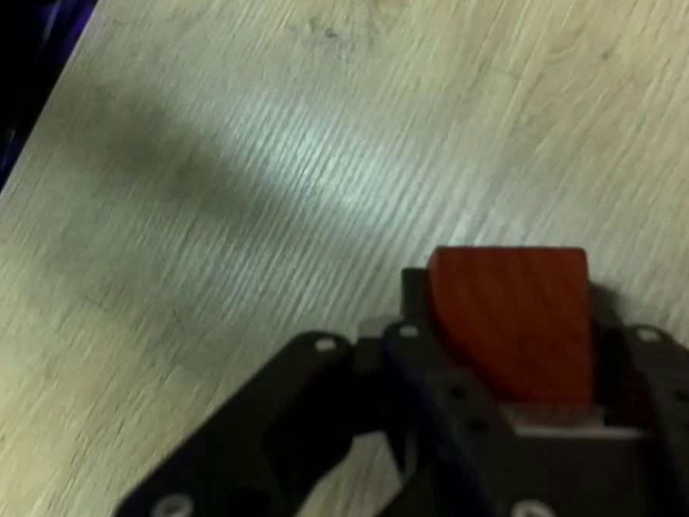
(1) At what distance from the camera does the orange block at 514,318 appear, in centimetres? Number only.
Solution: 14.0
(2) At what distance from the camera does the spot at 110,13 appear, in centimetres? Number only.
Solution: 27.4
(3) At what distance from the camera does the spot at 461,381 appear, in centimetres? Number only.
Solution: 9.9
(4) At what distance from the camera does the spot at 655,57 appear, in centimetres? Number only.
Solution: 17.9
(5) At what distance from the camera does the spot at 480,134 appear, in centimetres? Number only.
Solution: 19.8
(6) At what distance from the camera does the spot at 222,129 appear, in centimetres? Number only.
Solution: 24.0
